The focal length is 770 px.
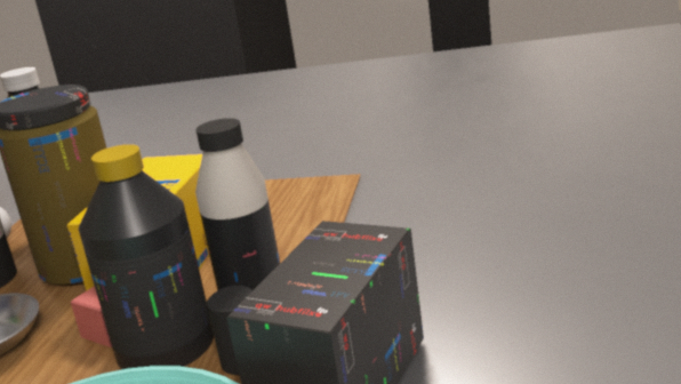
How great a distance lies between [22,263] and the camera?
696 mm

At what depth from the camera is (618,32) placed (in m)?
1.153

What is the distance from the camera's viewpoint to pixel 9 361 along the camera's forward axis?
55.0 cm

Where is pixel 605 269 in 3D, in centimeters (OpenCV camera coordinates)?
(19.0, 5.5, 55.9)

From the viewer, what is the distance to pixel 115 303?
0.492m

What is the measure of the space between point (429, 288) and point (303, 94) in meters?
0.568

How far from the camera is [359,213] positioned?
70.1 centimetres

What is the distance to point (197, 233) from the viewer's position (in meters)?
0.634

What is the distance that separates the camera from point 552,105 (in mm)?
894

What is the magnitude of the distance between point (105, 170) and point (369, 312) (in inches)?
7.33

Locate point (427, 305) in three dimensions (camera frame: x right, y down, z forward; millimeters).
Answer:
(61, 80, 547)

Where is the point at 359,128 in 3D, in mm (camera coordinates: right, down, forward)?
(22, -76, 915)

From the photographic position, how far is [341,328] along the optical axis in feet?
1.291

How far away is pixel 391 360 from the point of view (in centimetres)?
45.8
